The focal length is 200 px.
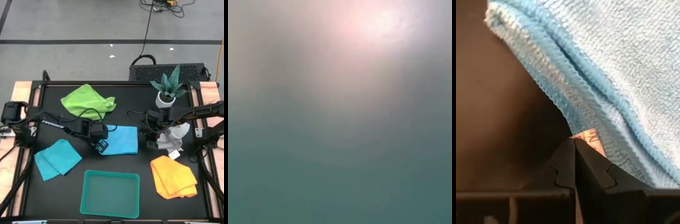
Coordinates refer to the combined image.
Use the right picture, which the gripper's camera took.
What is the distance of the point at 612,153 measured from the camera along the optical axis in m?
0.11

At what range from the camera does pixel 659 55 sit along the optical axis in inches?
4.46

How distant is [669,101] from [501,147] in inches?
3.80

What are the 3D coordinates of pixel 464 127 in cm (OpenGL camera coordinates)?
(-5.0, -0.8, -9.4)

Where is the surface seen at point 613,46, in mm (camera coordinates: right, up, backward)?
(23, 33, -104)

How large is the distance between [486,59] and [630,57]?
73 mm

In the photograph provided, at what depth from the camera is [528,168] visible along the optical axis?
0.10 metres

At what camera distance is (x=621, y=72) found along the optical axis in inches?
4.17

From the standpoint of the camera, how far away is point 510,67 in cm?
9.7

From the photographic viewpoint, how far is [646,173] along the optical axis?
0.12m

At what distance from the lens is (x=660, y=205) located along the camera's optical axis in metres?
0.04

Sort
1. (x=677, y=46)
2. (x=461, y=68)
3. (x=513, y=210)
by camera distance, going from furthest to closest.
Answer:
(x=677, y=46) > (x=461, y=68) > (x=513, y=210)

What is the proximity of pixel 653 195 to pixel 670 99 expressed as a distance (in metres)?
0.10

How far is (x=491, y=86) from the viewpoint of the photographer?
0.312 ft

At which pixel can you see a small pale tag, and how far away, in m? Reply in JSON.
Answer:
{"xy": [590, 138], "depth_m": 0.103}

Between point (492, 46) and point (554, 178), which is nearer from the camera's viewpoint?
point (554, 178)
